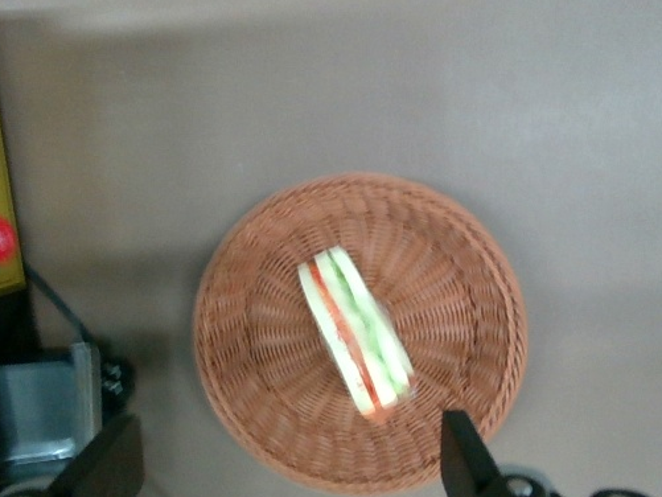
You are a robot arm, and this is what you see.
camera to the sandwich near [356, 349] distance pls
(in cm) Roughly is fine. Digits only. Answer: 40
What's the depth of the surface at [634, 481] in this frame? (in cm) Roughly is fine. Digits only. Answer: 50
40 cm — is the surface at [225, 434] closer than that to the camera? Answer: no
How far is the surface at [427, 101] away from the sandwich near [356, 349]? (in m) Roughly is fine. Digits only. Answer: 0.23
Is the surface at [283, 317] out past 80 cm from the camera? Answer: no
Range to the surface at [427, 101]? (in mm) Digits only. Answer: 466
